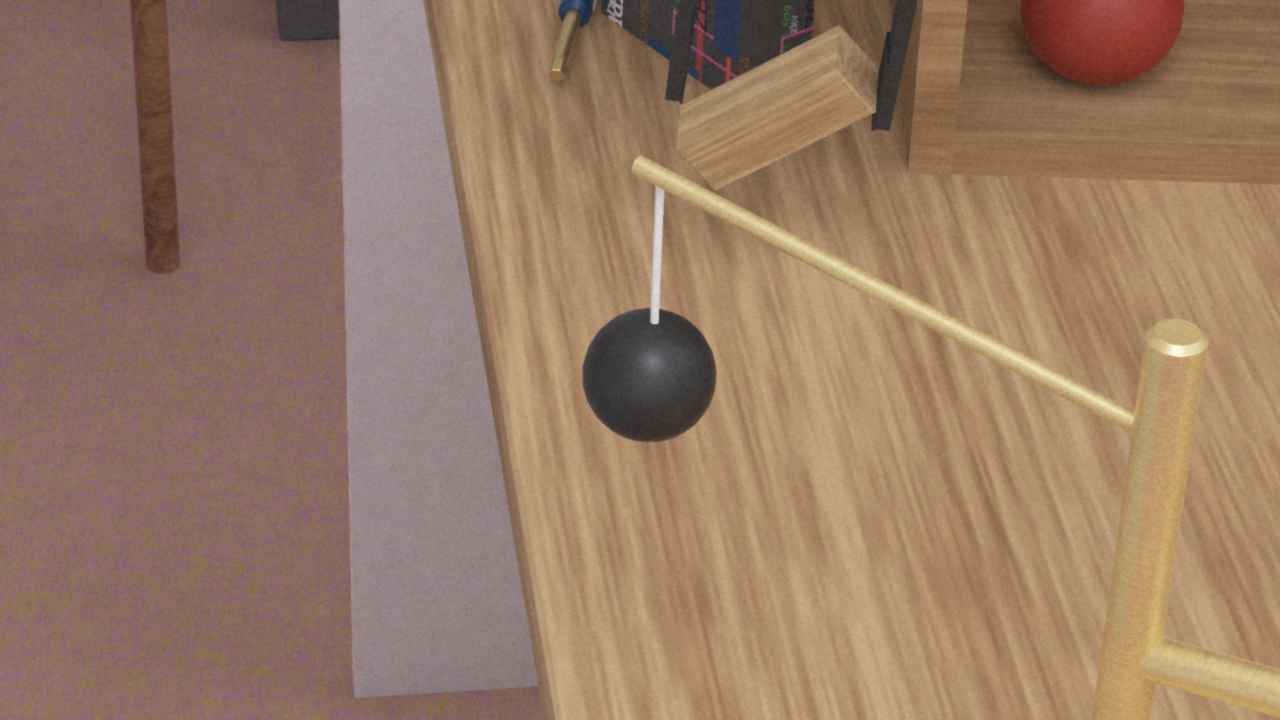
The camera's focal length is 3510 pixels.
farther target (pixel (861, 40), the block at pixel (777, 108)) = pixel (861, 40)
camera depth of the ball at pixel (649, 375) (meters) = 1.02
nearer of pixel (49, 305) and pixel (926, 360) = pixel (926, 360)
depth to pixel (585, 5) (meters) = 1.49
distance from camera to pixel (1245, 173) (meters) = 1.41
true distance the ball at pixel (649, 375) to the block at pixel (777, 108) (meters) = 0.28
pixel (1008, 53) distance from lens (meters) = 1.46
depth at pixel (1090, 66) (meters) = 1.41
